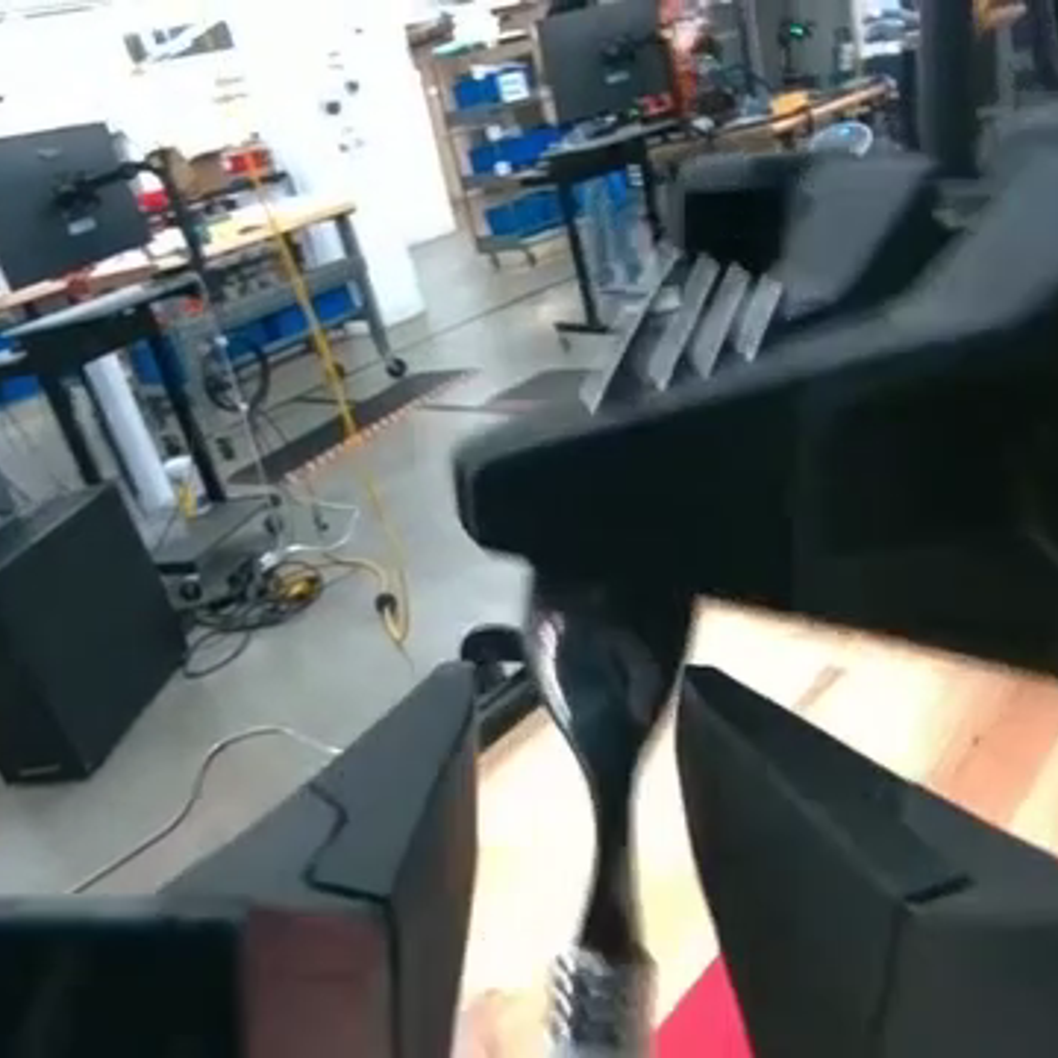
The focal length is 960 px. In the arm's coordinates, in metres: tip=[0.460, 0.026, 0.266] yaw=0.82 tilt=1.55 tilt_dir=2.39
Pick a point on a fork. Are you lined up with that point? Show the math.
Fork: at (606, 747)
Where the gripper would land if it went straight down: (581, 703)
Error right in the image ≈ 0.002 m
Error up in the image ≈ -0.001 m
Image right, in the arm's axes = (cos(yaw), sin(yaw)) = (cos(0.82), sin(0.82)) = (0.682, 0.731)
Image up, in the arm's axes = (-sin(yaw), cos(yaw)) = (-0.731, 0.682)
Move = error right × image right + error up × image up = 0.002 × (0.682, 0.731) + (-0.001) × (-0.731, 0.682) = (0.002, 0.001) m
Goal = tip + move = (0.460, 0.026) + (0.002, 0.001) = (0.462, 0.027) m
Length of the move = √(0.002² + 0.001²) = 0.002 m
Lined up (within 0.02 m)? 0.002 < 0.02, so yes
